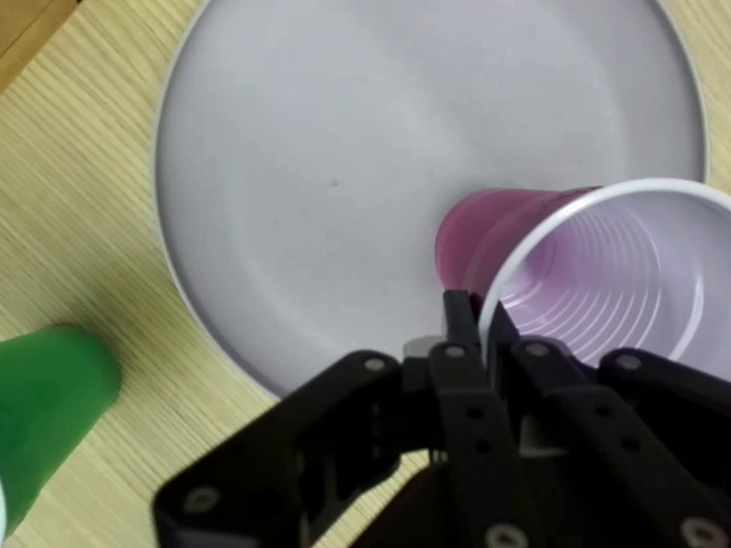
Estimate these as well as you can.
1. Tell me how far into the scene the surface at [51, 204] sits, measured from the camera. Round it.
29 centimeters, roughly.
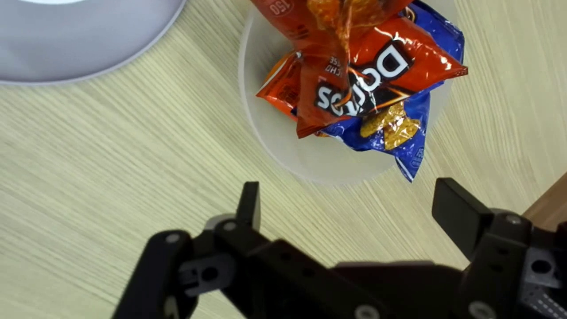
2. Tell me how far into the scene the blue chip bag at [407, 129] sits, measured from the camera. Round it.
27 centimeters, roughly.
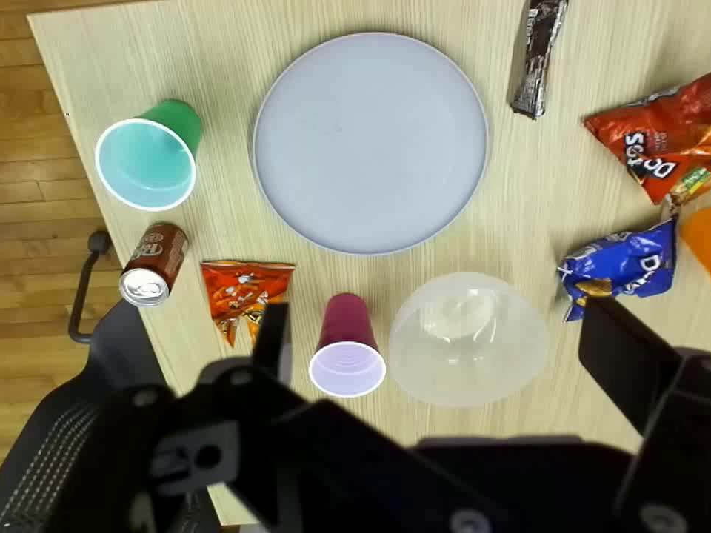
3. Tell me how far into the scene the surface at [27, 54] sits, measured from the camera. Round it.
123 centimeters, roughly.
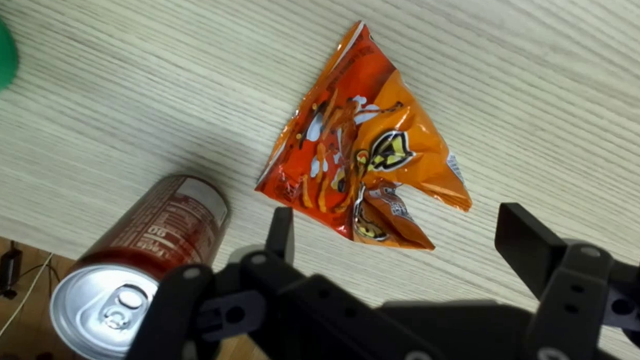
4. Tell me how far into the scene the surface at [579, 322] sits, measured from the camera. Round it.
8 centimeters, roughly.
